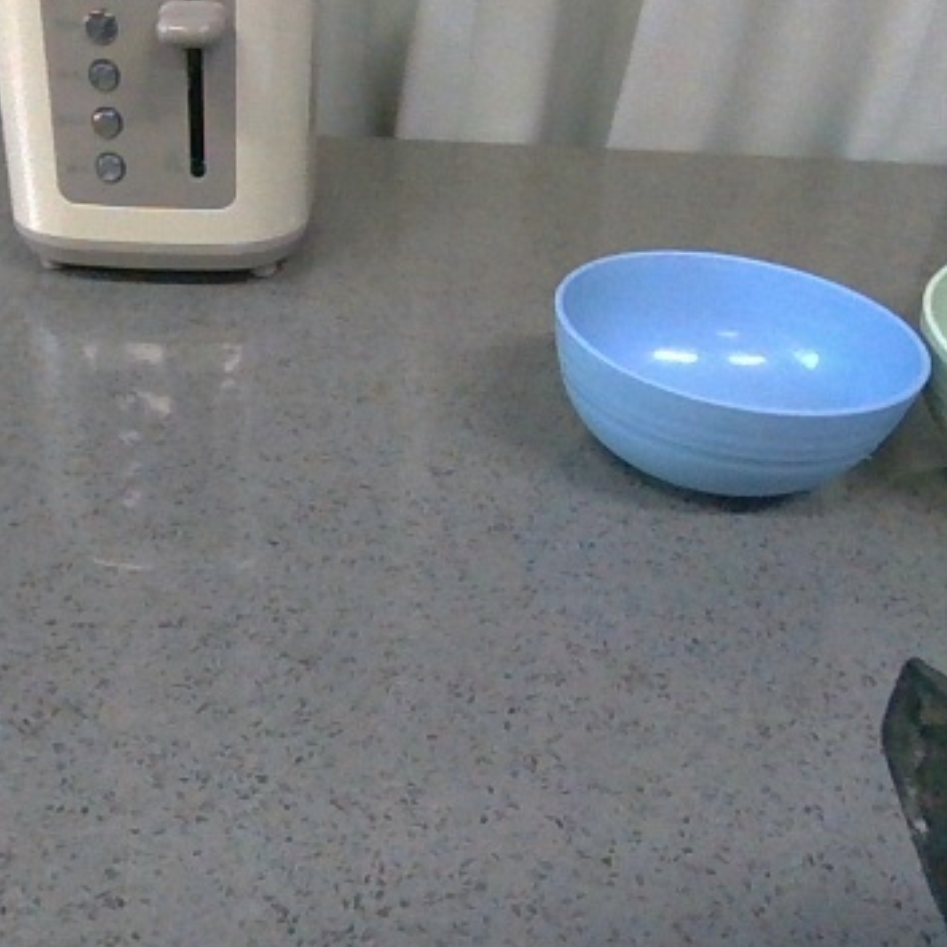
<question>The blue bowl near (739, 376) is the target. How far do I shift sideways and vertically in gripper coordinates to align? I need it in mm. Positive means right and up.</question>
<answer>[+162, -118]</answer>
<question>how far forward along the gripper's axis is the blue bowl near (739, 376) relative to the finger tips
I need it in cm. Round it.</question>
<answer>33</answer>
